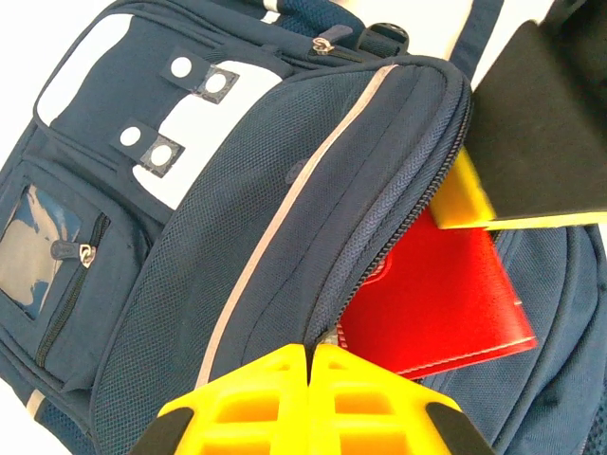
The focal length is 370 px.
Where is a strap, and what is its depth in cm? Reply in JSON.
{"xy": [469, 49], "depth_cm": 30.5}
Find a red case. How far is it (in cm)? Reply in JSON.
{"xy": [439, 310], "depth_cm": 14.5}
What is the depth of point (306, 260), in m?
0.12
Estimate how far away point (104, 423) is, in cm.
16.9
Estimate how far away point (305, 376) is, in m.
0.07
